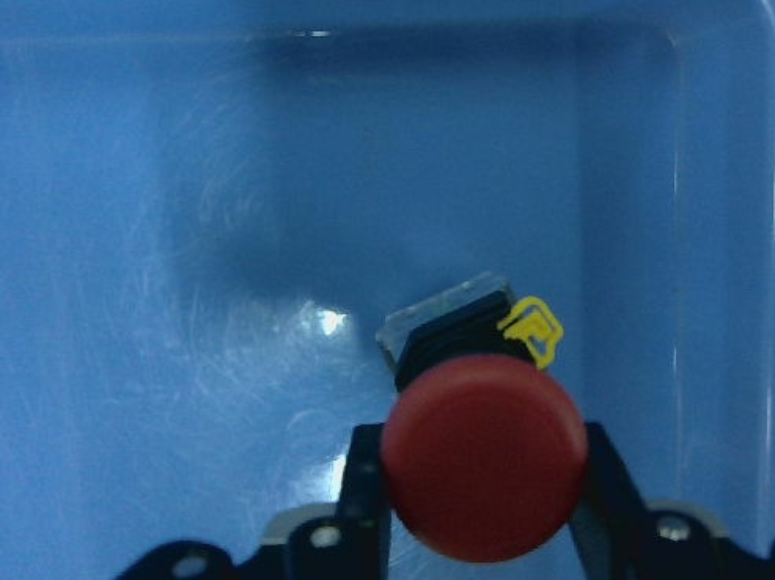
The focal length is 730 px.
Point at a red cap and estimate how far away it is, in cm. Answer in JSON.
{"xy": [483, 447], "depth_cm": 13.3}
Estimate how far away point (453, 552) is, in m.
0.136
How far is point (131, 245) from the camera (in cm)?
19.6
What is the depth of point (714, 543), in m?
0.109
